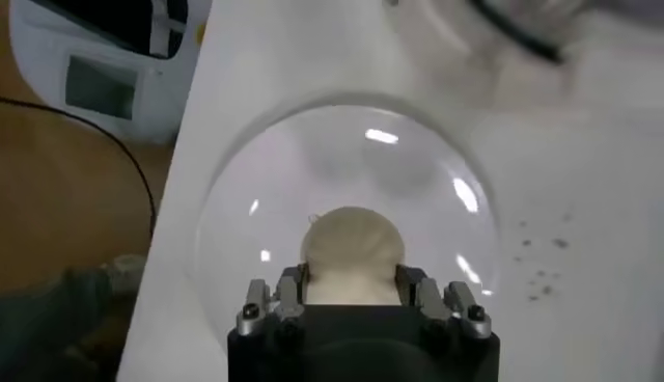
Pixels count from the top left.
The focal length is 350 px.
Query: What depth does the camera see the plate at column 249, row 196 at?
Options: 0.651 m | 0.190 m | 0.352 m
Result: 0.352 m
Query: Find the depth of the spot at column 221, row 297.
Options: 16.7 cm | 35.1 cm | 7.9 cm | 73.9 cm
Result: 35.1 cm
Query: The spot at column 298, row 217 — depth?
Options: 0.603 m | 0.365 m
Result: 0.365 m
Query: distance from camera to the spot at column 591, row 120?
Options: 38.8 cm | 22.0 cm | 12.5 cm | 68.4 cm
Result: 38.8 cm
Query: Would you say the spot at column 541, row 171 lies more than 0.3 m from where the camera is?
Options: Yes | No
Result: Yes
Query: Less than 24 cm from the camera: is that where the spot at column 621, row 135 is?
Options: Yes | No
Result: No
